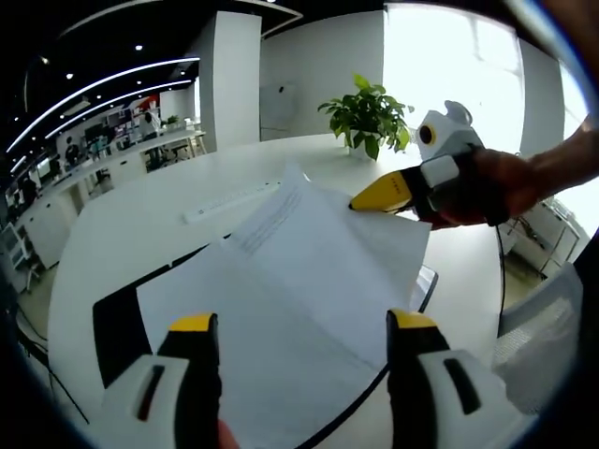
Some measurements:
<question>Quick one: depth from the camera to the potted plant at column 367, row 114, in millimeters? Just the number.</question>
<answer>653</answer>
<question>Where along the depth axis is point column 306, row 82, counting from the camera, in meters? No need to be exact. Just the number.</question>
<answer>2.45</answer>
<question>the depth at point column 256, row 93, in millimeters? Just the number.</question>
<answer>2394</answer>
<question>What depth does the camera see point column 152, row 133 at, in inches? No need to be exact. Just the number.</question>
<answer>117</answer>
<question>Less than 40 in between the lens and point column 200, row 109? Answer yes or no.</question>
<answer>No</answer>
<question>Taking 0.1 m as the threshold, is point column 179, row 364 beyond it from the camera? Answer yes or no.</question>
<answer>No</answer>
